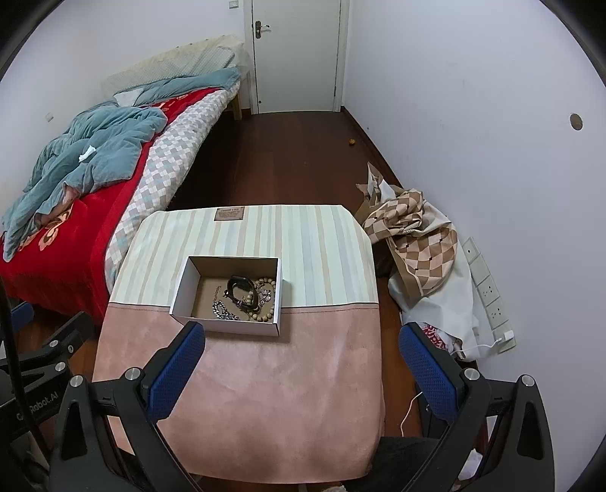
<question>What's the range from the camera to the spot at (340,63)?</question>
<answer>I'd estimate 1.686 m.</answer>
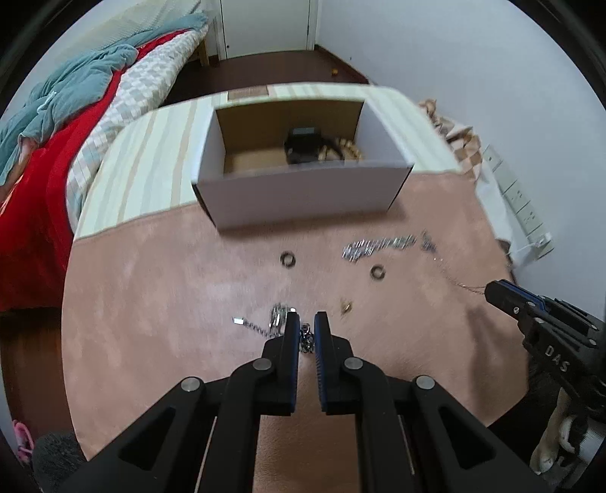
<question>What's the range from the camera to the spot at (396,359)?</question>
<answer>I'd estimate 0.177 m.</answer>
